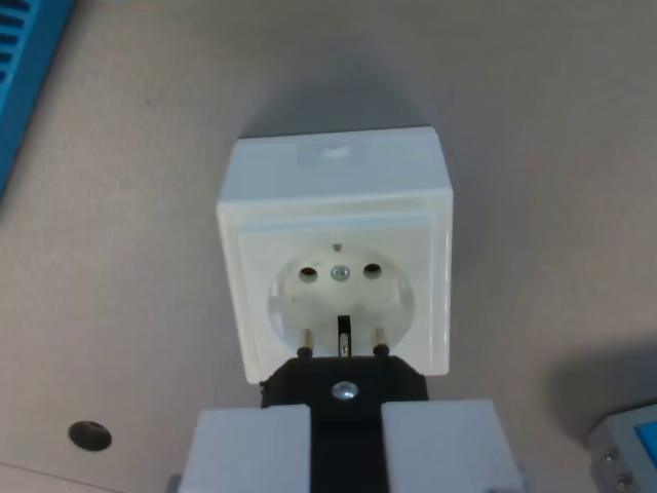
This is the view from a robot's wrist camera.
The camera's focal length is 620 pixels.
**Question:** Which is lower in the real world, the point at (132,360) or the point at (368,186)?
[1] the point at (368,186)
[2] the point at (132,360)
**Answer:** [2] the point at (132,360)

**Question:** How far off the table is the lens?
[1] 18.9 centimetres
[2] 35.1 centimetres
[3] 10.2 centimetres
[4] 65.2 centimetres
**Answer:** [1] 18.9 centimetres

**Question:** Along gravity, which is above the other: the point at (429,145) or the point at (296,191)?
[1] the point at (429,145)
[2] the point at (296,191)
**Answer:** [2] the point at (296,191)

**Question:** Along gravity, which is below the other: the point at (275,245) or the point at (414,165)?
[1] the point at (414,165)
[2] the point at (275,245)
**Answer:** [1] the point at (414,165)

